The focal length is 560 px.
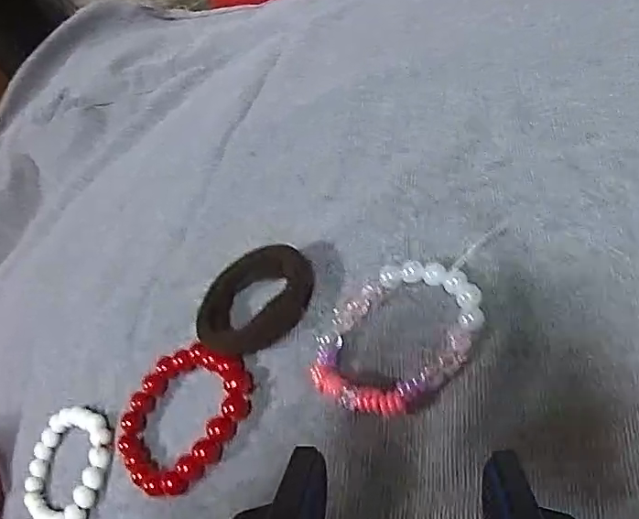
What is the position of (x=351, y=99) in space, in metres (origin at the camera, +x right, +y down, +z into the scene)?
(0.016, -0.086, 0.294)

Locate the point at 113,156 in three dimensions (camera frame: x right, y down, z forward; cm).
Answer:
(-18.4, -9.4, 47.3)

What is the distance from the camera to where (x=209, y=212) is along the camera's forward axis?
0.293m

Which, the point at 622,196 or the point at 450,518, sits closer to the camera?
the point at 450,518

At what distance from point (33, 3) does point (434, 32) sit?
0.980 m

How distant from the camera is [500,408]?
14.5cm

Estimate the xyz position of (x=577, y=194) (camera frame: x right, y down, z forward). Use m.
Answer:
(0.087, -0.024, 0.177)

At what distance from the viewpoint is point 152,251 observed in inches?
11.95

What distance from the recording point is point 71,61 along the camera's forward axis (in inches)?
24.00

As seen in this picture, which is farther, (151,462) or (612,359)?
(151,462)

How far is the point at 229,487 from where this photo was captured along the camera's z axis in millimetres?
174

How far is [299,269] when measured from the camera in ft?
0.662

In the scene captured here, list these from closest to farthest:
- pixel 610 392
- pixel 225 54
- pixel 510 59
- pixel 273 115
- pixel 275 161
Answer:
pixel 610 392, pixel 510 59, pixel 275 161, pixel 273 115, pixel 225 54

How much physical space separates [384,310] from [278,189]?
4.15 inches

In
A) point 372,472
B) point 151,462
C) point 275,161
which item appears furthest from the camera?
point 275,161

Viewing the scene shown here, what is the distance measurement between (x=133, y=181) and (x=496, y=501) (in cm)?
36.0

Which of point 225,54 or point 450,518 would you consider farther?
point 225,54

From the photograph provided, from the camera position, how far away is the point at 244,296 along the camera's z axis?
8.66 inches

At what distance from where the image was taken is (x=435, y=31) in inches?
11.95

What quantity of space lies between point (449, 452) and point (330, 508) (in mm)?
38

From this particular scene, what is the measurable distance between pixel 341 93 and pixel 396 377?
18.8cm

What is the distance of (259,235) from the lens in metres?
0.252

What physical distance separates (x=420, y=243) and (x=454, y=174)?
3.5 centimetres
